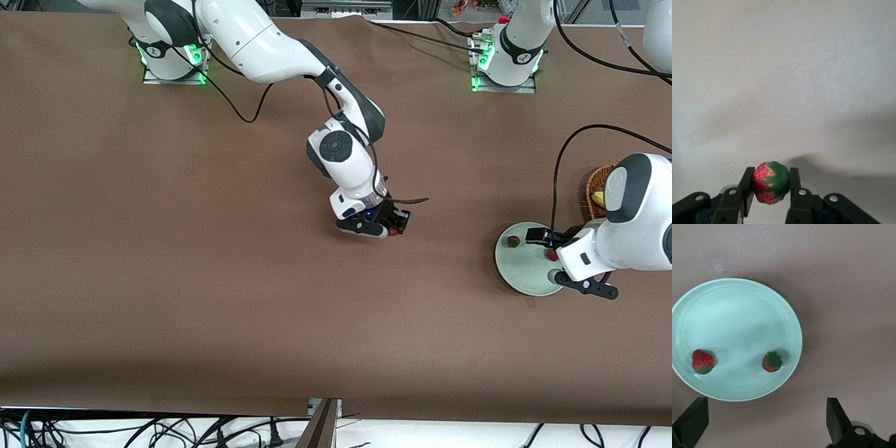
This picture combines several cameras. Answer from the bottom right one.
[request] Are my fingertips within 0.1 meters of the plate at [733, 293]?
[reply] Nope
